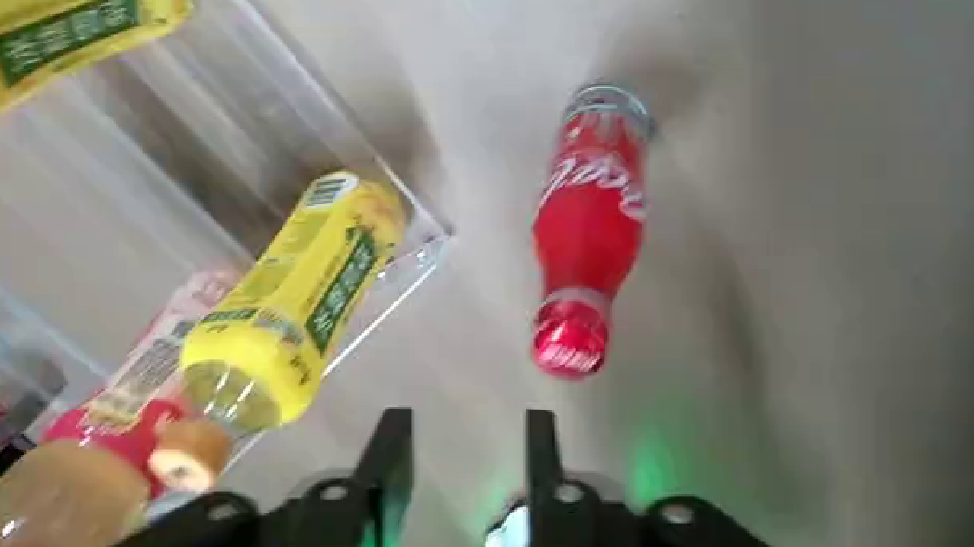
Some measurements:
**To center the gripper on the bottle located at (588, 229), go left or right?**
Right, I think.

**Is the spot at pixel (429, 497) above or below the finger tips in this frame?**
In the frame, the spot at pixel (429, 497) is below the finger tips.

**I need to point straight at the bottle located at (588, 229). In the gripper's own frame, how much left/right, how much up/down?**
Move the gripper 3.9 centimeters right and 4.3 centimeters up.

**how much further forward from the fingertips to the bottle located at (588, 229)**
Around 9.2 centimeters forward.

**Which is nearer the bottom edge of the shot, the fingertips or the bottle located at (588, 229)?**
The fingertips are nearer the bottom of the shot than the bottle located at (588, 229).

